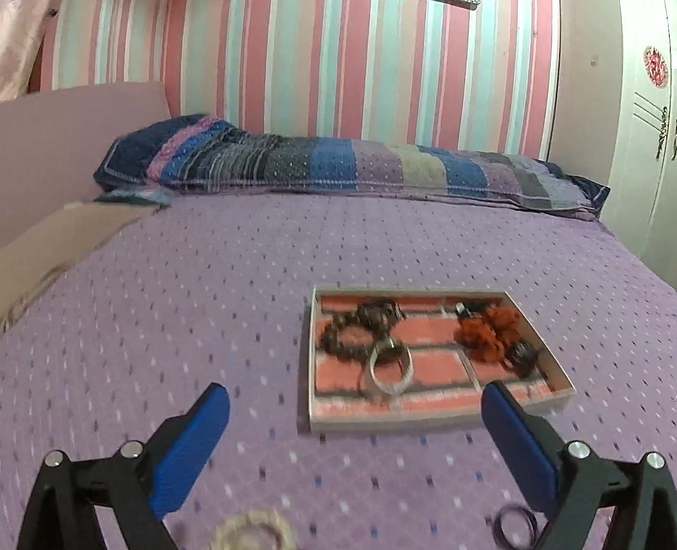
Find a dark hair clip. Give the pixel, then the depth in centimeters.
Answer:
(523, 355), 36.6 centimeters

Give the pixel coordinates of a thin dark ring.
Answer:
(514, 528)

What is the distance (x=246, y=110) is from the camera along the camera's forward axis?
1.55m

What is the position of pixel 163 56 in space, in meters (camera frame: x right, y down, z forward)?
(-1.067, -1.327, 1.357)

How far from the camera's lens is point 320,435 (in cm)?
29.9

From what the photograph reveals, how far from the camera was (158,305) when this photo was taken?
0.48 m

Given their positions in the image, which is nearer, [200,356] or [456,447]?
[456,447]

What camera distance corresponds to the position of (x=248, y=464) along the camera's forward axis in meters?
0.26

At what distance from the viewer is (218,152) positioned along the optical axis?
1180 mm

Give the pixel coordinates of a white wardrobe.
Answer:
(662, 134)

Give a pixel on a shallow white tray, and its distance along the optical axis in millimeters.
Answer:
[435, 420], 291 millimeters

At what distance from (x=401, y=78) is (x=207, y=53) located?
1101 millimetres

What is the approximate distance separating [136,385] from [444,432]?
0.38 meters

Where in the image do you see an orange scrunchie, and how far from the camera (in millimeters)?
(487, 332), 390 millimeters

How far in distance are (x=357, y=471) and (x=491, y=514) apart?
0.14 m

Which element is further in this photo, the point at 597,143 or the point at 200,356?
the point at 597,143

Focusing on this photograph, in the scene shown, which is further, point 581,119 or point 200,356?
point 581,119

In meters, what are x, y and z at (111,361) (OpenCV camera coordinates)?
(-0.326, 0.117, 0.357)

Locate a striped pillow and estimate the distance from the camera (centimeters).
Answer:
(353, 165), 107.7 centimeters

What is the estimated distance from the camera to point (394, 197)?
1063 millimetres

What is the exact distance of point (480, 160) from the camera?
3.978ft

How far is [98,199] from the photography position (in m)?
0.94

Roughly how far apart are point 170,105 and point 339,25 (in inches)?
41.95
